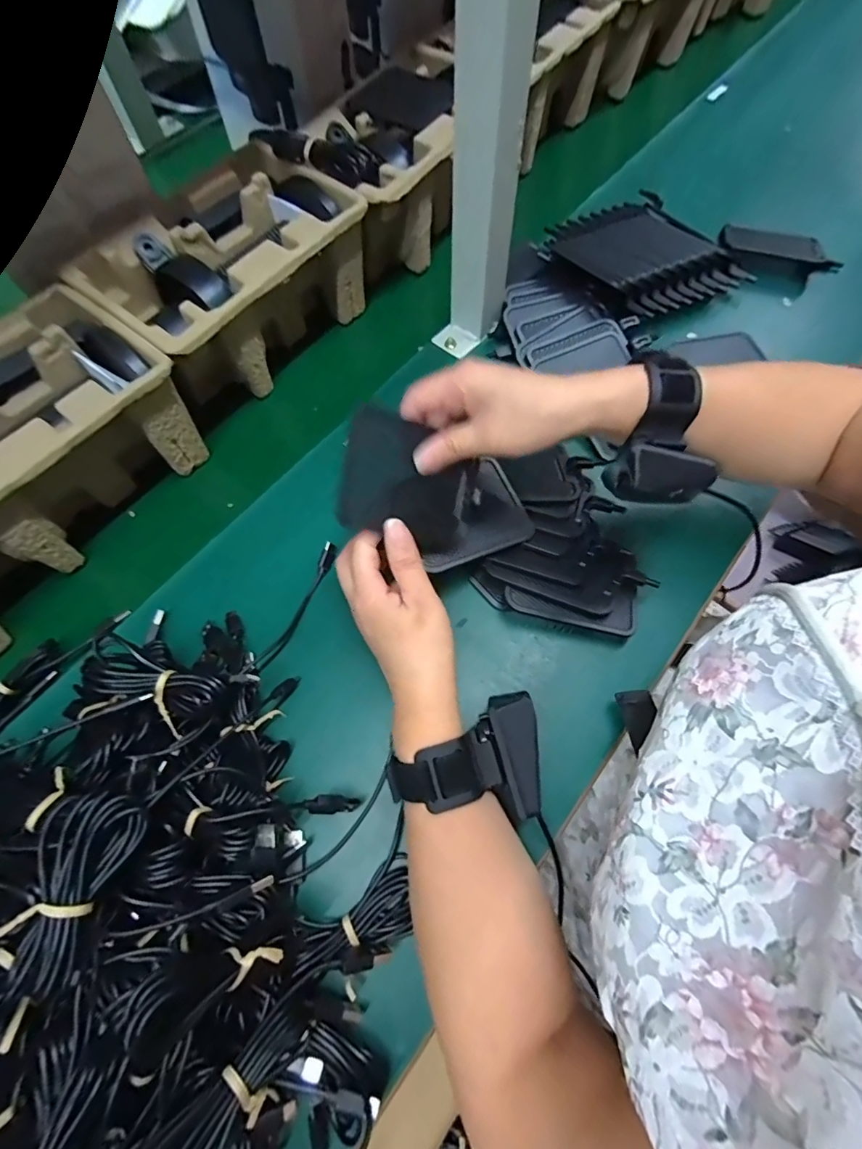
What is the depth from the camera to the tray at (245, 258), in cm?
44.7
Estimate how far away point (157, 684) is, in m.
0.291
